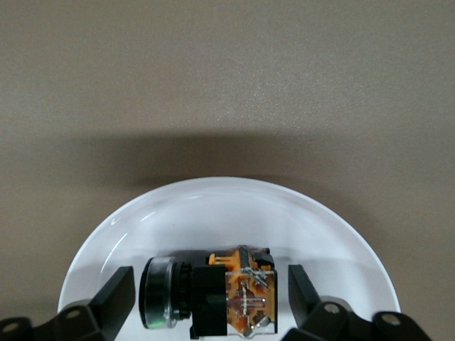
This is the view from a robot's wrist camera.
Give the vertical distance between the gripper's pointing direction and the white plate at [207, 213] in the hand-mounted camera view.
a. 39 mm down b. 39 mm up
b
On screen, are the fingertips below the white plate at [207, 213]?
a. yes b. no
a
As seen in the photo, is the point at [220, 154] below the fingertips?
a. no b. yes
a
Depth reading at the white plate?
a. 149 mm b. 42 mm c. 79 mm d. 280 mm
a
